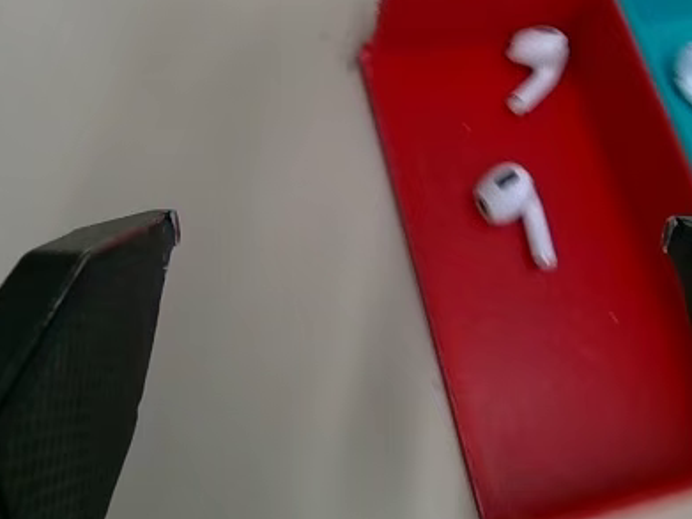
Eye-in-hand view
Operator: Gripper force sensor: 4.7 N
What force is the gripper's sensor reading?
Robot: The gripper's force sensor reads 4.7 N.
Operator: What is the Euclidean distance between the spot at (581,385) and the spot at pixel (413,401) (inches)?
Robot: 2.2 inches
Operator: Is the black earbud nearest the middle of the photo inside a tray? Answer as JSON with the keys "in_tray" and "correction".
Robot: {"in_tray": true, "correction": "The earbud is white, not black."}
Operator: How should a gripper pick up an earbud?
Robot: Grip it gently by the stem so it isn't crushed or scratched.
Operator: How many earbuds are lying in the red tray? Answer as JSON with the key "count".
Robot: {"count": 2}
Operator: How far are the spot at pixel (597,410) and the spot at pixel (376,395) from each other (inches)?
Robot: 2.8 inches
Operator: How far is the spot at pixel (340,39) located from the spot at pixel (307,431) (inches)?
Robot: 5.8 inches
Operator: The spot at pixel (307,431) nearer to the lens than the spot at pixel (340,39)? Reply YES or NO.
Robot: YES
